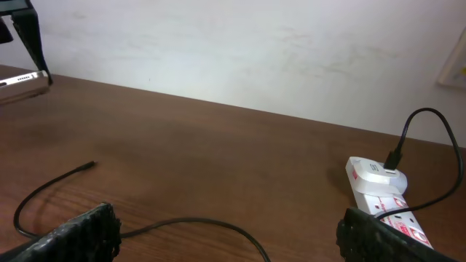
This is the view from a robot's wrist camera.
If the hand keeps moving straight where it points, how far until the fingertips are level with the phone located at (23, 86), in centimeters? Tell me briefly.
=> Along the tool axis, the phone located at (23, 86) sits beyond the tool tip by 15.1cm.
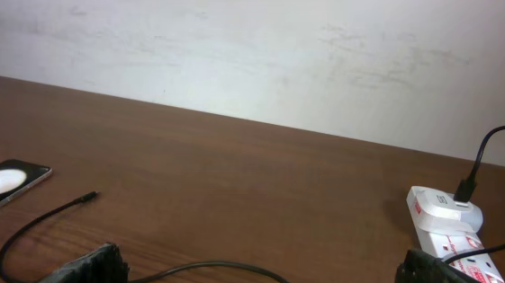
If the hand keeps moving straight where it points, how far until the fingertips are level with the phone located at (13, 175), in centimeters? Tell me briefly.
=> Along the tool axis, the phone located at (13, 175) sits beyond the tool tip by 25.7cm.
